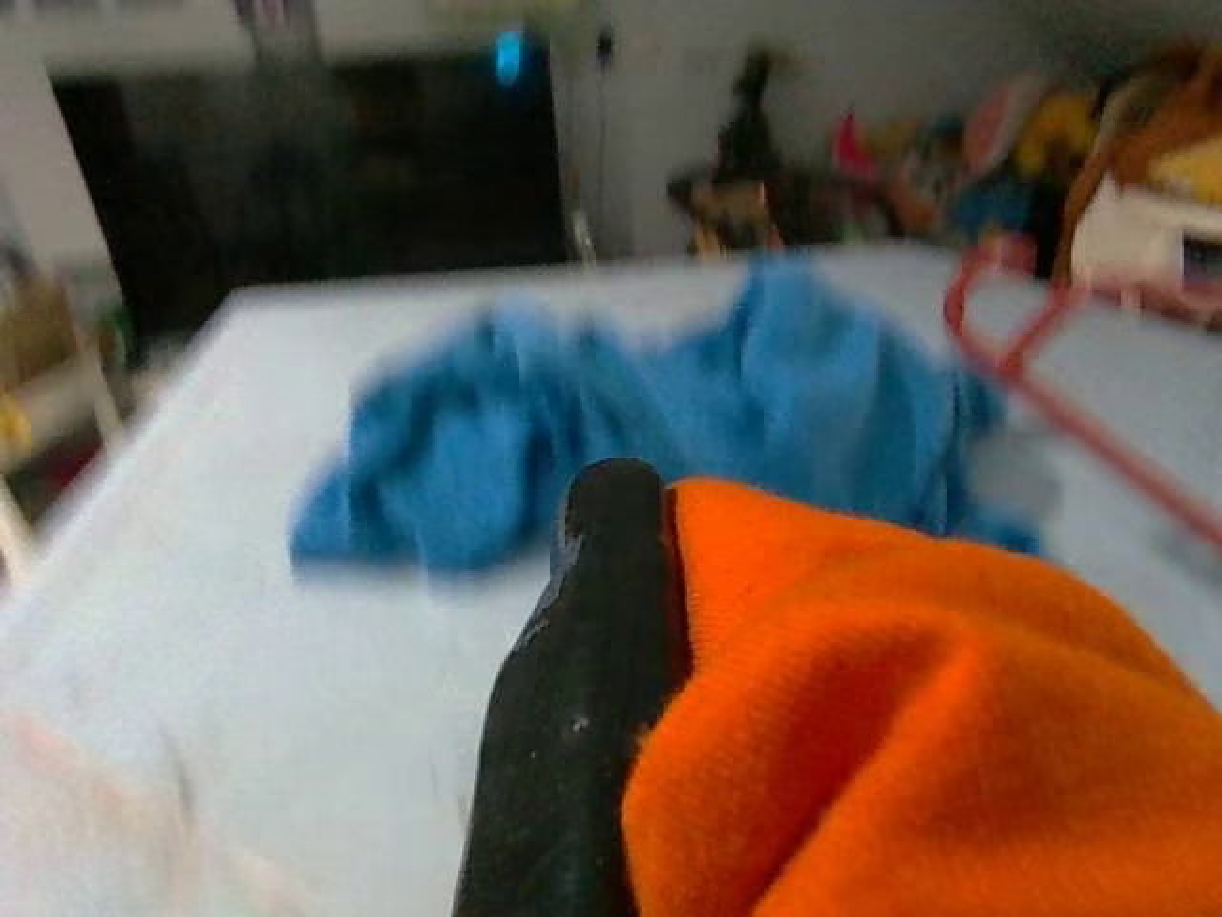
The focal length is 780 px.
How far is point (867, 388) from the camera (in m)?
0.333
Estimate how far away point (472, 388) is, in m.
0.354
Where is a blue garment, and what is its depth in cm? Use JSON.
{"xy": [799, 400], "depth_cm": 30.6}
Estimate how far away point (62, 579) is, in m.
0.345
